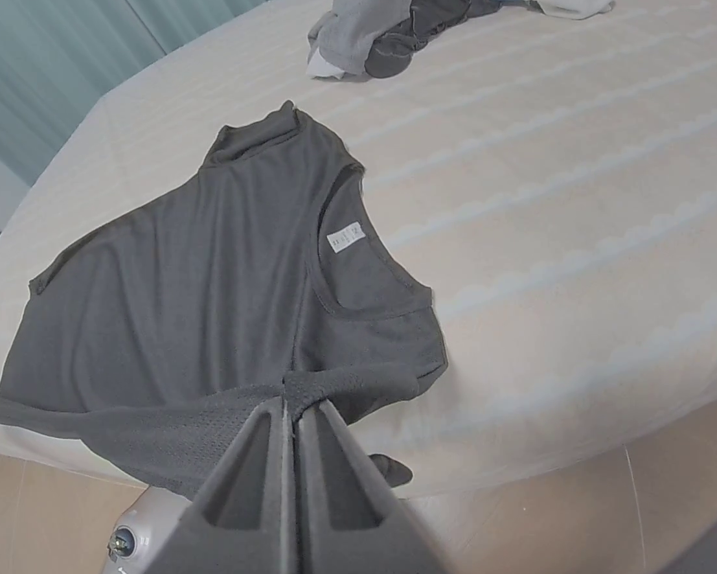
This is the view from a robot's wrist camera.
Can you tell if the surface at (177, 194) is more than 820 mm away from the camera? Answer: no
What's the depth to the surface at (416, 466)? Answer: 223 mm
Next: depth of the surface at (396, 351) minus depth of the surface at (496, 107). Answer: -92 mm
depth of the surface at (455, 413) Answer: 218 mm
